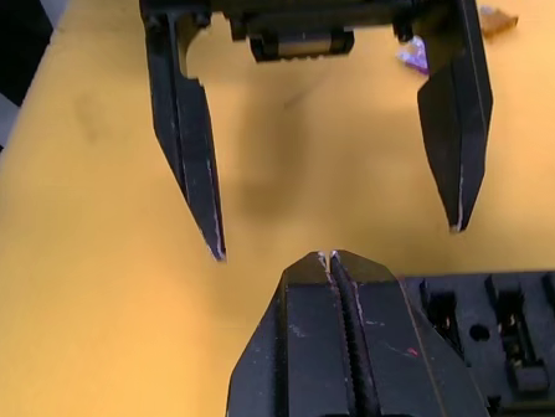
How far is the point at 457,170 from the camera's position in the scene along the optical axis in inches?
5.93

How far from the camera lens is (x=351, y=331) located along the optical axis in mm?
70

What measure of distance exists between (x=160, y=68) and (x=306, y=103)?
0.083 metres

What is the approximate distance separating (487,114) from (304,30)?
0.067 metres

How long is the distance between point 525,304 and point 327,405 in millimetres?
95

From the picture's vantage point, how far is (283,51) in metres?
0.174

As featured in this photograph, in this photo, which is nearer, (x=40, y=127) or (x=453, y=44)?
(x=453, y=44)

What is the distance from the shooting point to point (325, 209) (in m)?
0.184

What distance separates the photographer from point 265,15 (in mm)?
161

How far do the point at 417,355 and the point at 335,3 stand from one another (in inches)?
4.97

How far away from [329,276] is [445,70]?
10.4 centimetres

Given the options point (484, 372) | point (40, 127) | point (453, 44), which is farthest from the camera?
point (40, 127)

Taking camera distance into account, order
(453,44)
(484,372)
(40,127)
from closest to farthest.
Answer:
1. (484,372)
2. (453,44)
3. (40,127)

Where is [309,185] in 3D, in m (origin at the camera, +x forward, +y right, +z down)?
(0.191, 0.013, -0.009)

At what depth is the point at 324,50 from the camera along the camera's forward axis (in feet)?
0.579

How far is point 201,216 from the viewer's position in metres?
0.147

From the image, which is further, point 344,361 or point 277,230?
point 277,230

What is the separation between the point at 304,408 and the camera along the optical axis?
0.057 meters

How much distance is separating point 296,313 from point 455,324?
0.076 m

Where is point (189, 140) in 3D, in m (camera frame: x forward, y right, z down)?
(0.147, -0.026, -0.020)

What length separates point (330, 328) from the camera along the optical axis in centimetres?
6.7

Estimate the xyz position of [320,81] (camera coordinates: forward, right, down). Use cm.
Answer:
(22.4, 2.0, -5.8)

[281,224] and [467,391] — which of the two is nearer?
[467,391]
